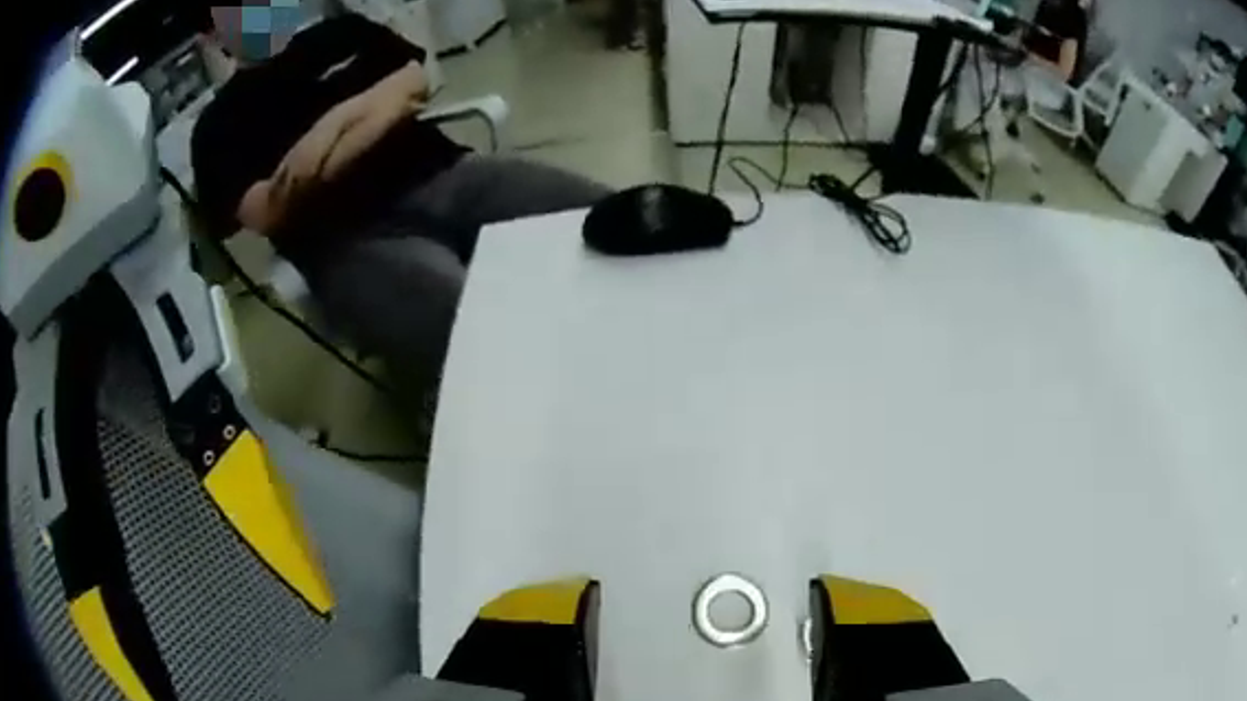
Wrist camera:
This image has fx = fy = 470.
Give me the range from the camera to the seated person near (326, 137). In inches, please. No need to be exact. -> 22 in
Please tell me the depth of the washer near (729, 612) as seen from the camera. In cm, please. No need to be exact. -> 20 cm
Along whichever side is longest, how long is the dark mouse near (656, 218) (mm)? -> 113 mm
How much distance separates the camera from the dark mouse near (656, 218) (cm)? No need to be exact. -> 33 cm
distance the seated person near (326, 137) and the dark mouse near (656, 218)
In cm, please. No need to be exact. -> 71 cm
